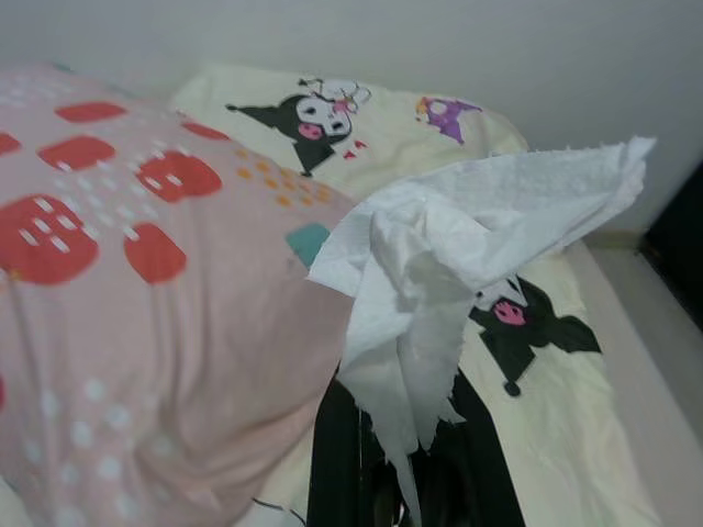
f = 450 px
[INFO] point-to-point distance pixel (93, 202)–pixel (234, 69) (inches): 23
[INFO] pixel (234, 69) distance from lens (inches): 34
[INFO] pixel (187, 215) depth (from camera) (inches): 14
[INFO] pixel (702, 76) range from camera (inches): 36
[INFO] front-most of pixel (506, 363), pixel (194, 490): pixel (194, 490)
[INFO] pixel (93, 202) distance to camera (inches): 14
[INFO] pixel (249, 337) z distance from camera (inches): 13
